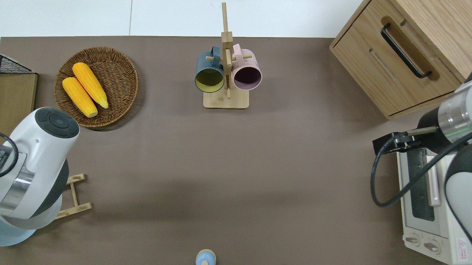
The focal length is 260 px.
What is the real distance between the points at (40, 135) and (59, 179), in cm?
7.6
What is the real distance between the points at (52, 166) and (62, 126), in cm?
6.8
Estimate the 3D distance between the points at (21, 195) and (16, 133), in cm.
10.8
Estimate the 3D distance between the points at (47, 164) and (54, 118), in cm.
7.8
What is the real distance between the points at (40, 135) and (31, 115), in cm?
4.1
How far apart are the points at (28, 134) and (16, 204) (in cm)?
10.8
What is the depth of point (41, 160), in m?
0.40
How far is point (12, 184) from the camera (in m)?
0.36
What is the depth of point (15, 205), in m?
0.37
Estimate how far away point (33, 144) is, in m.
0.40
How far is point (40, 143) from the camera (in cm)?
39.9
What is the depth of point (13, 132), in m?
0.42
